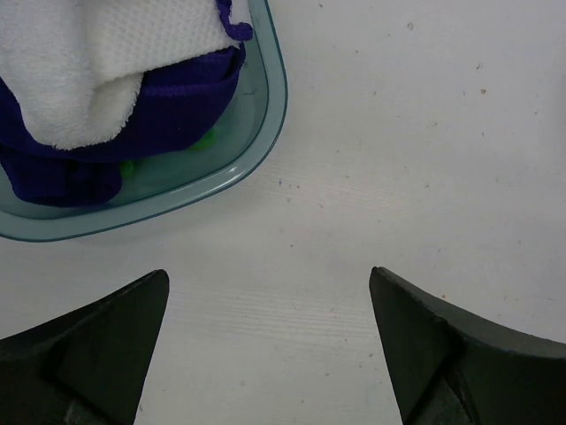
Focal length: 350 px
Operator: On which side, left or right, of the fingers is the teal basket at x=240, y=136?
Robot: left
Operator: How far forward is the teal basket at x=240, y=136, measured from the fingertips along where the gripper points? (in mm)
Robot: ~196mm
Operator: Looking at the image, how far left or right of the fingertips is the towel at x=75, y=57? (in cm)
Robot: 9.2cm to the left
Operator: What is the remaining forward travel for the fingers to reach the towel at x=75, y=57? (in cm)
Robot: ~8.3cm
